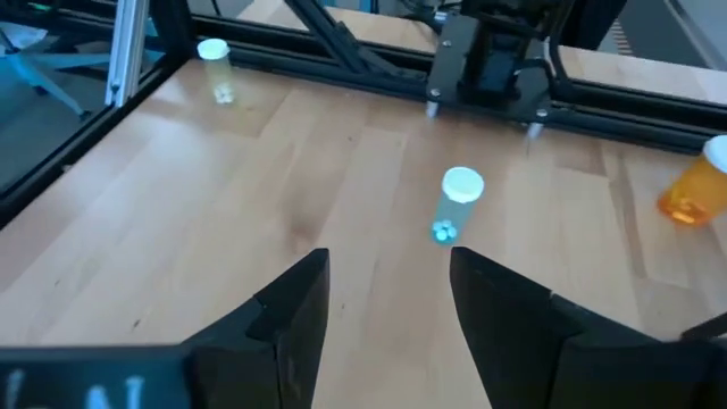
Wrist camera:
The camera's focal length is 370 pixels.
Q: can u tell if the small orange bottle is left or right of gripper
A: right
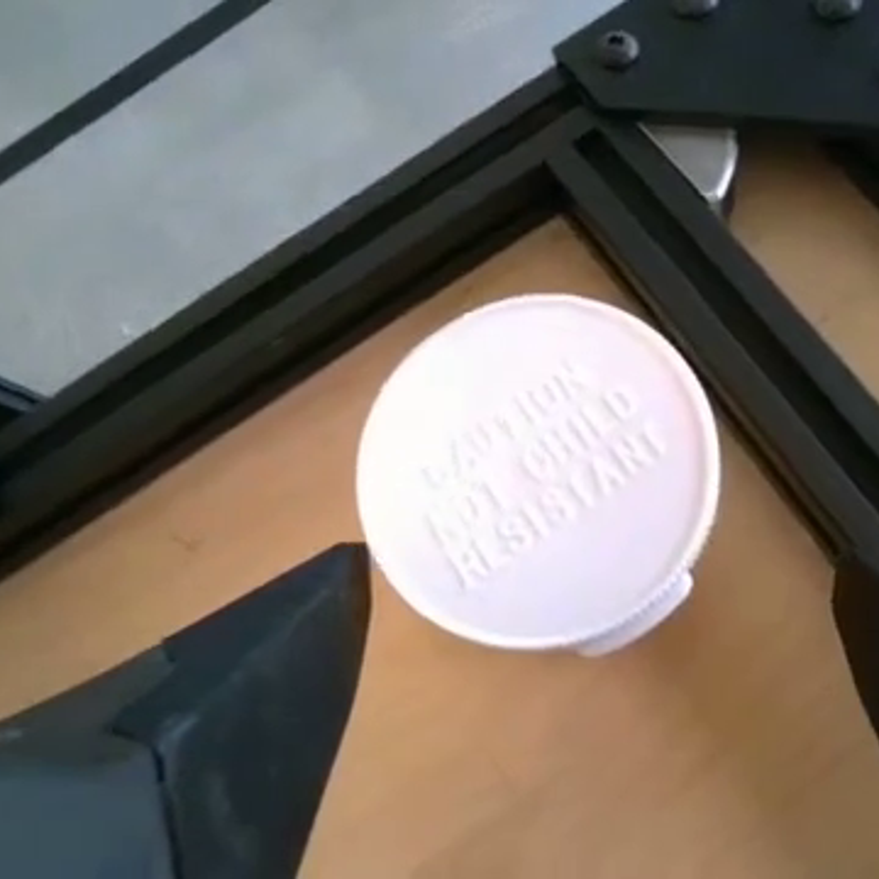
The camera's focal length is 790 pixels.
Q: can u tell if the white cap is left or right of gripper
A: left
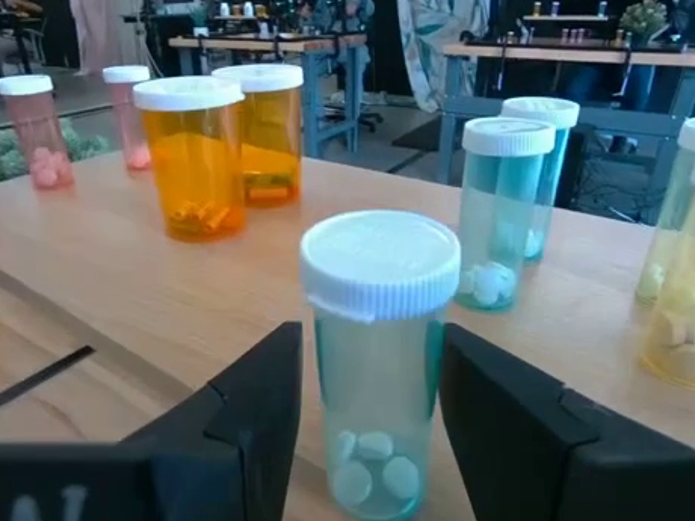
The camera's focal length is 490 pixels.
Q: can u tell if the small orange bottle at (186, 104) is left or right of gripper
A: left
